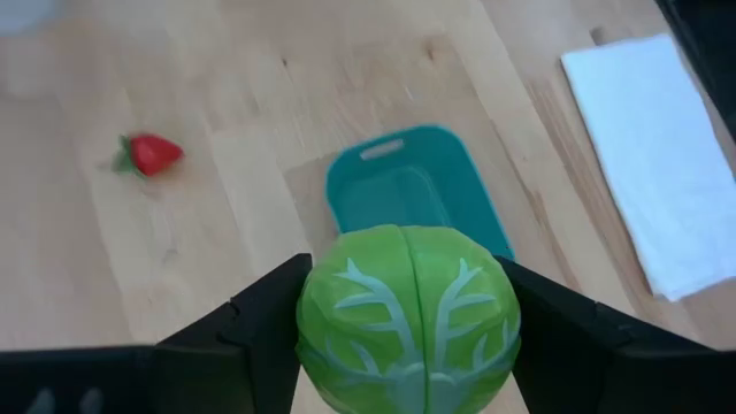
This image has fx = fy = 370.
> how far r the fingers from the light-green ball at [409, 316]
Approx. 39 millimetres.
